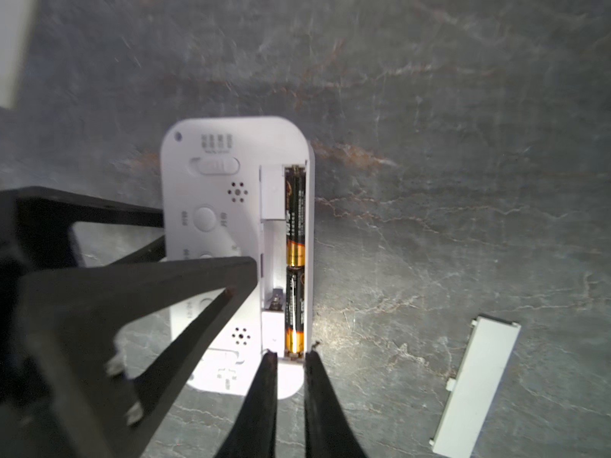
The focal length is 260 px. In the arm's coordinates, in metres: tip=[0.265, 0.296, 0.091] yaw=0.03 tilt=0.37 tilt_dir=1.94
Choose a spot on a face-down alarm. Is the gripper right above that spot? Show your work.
Face-down alarm: at (220, 190)
Where the gripper would land: (304, 288)
Error right in the image ≈ -0.037 m
Error up in the image ≈ 0.061 m
Image right, in the arm's axes = (cos(yaw), sin(yaw)) = (cos(0.03), sin(0.03)) = (1.000, 0.030)
Image up, in the arm's axes = (-sin(yaw), cos(yaw)) = (-0.030, 1.000)
Move = error right * image right + error up * image up = -0.037 * (1.000, 0.030) + 0.061 * (-0.030, 1.000) = (-0.039, 0.060) m
Goal = tip + move = (0.265, 0.296) + (-0.039, 0.060) = (0.226, 0.356) m
Length of the move = sqrt((-0.039)^2 + 0.060^2) = 0.072 m
Lined up (within 0.02 m)? 0.072 >= 0.02, so no
